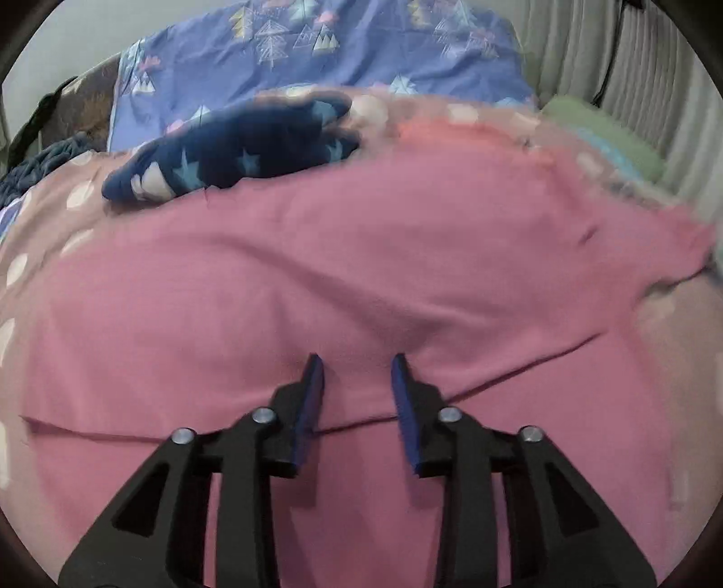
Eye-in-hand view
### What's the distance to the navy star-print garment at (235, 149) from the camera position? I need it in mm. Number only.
214

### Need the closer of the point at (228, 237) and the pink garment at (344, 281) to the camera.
pink garment at (344, 281)

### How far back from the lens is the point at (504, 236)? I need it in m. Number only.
0.15

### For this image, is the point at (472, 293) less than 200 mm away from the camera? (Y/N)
Y

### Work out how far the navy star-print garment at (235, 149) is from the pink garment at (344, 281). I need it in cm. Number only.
18

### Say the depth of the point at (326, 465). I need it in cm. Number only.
9

